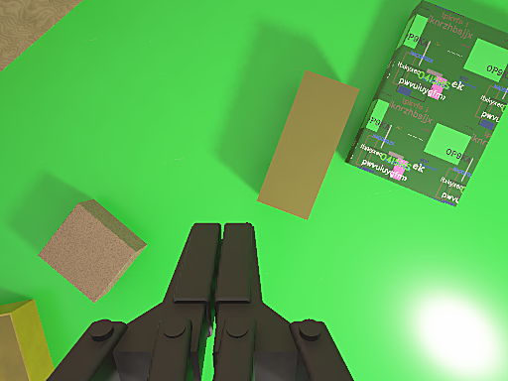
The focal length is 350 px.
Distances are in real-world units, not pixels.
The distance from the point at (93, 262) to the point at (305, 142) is 11 in.
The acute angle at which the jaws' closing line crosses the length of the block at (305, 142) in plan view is 70°.
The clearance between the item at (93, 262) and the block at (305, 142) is 6 in.
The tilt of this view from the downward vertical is 8°.
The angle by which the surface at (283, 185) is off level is 0°.
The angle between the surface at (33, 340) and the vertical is 0°.
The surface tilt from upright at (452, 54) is 90°.
